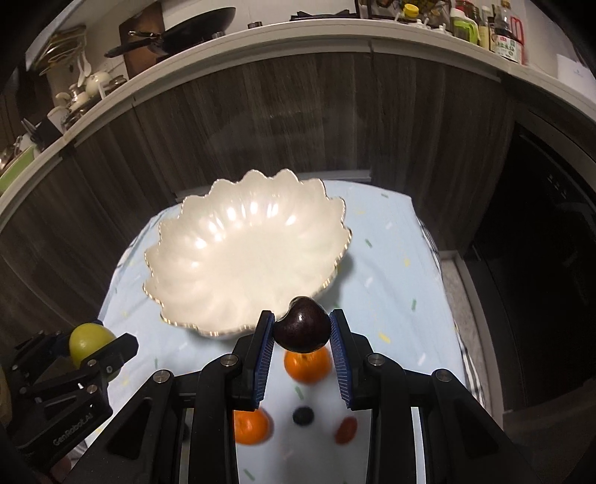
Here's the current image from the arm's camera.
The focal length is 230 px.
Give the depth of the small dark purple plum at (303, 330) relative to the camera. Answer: 10.3 cm
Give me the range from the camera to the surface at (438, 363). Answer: 19.5 cm
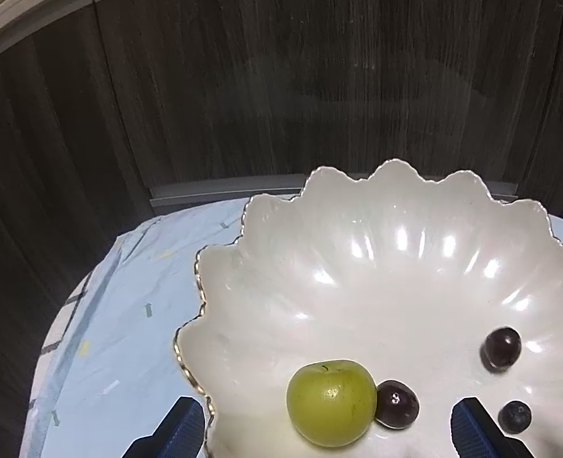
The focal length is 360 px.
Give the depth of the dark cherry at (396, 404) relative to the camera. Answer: 16.8 cm
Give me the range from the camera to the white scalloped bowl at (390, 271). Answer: 27.0 cm
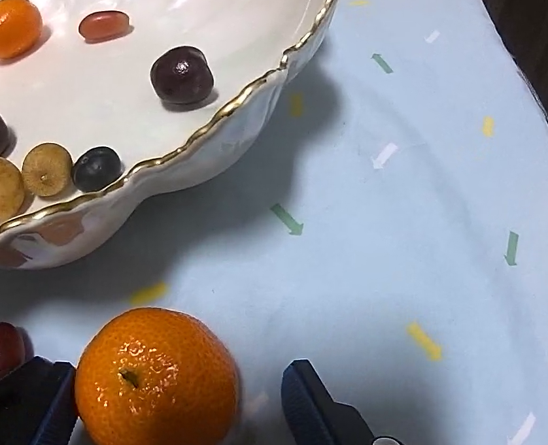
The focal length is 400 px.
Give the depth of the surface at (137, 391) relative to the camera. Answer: 8.7 cm
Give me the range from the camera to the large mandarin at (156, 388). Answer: 8.8 cm
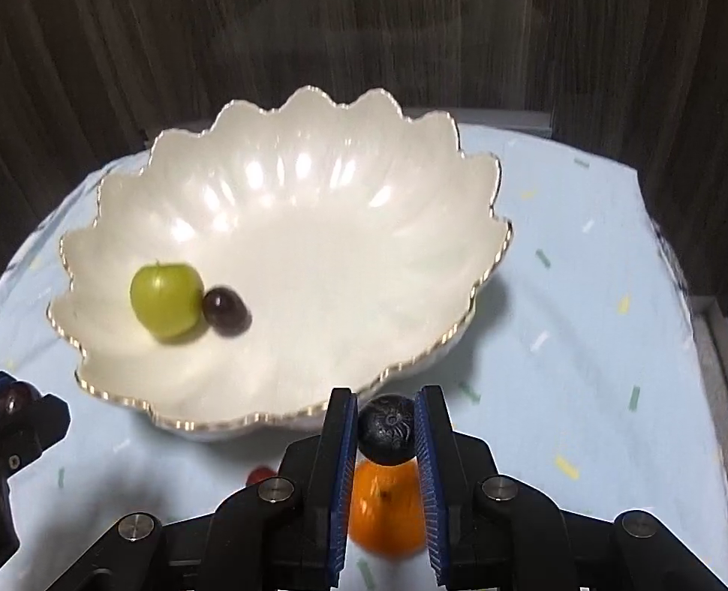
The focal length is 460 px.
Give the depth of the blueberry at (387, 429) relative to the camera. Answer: 12.3 cm
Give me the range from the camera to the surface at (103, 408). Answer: 25.7 cm
